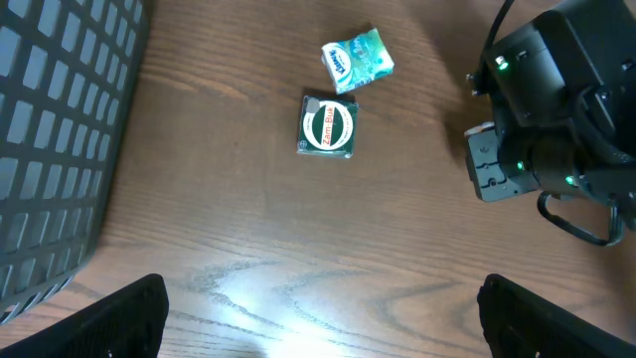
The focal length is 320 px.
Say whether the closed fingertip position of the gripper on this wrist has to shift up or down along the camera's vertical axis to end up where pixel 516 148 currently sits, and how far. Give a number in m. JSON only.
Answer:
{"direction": "up", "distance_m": 0.059}

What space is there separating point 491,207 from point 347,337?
235mm

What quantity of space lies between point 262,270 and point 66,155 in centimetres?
21.6

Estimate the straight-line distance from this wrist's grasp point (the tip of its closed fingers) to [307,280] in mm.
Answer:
289

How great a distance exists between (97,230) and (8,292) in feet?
0.408

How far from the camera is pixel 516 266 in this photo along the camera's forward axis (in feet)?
1.297

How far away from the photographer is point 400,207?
1.270 feet

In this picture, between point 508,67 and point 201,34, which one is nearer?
point 508,67

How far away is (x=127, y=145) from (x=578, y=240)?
559mm

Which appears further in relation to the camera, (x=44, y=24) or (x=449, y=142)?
(x=449, y=142)

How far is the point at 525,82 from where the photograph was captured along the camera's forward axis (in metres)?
0.196

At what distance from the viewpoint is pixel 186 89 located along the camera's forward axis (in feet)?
1.222

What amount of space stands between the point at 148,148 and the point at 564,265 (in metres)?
0.523

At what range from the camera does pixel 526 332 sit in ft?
0.244

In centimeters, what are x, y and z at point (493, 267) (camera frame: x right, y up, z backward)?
(21.2, -10.7, -39.3)

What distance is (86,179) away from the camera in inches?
11.48

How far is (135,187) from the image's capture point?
36.0 centimetres

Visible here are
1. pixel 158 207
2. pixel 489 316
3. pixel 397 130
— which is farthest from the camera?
pixel 397 130

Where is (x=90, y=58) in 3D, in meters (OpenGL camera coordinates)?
(-0.188, 0.099, -0.261)

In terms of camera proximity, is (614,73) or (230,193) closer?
(614,73)

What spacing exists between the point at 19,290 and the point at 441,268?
39.7cm

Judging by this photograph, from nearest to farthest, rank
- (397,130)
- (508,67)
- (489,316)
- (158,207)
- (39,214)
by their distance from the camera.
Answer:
(489,316) → (508,67) → (39,214) → (158,207) → (397,130)

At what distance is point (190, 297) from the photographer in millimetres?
358

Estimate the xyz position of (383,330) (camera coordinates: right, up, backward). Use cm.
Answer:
(7.3, -17.6, -37.5)

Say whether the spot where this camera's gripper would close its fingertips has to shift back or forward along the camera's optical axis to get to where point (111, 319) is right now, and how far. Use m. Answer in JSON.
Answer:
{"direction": "back", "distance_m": 0.024}

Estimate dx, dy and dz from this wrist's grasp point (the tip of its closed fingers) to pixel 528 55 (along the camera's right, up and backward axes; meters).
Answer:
(0.124, 0.107, -0.094)

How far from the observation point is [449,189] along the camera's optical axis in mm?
394
